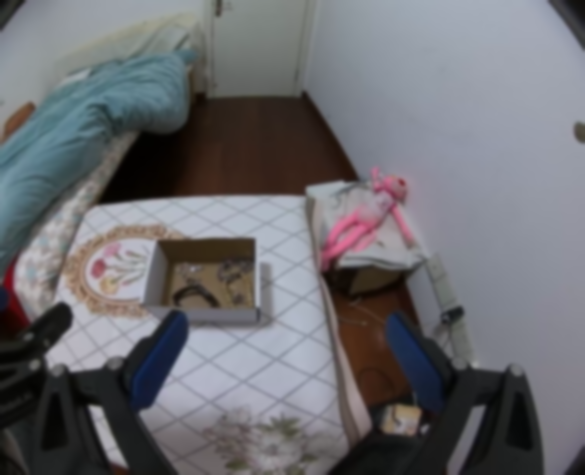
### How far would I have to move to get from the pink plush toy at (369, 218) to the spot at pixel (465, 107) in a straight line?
0.525 m

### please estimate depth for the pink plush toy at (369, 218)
0.838 m

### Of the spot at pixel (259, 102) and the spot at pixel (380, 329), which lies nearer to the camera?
the spot at pixel (380, 329)

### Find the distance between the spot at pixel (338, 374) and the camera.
0.341 m

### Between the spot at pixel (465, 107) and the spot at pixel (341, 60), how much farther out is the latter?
0.686 m

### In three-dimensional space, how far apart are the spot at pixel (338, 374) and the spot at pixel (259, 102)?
2.198 m

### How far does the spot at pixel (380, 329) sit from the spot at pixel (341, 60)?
1.491 m

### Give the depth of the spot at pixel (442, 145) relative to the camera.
0.597 m

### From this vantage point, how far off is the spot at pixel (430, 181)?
0.681 m

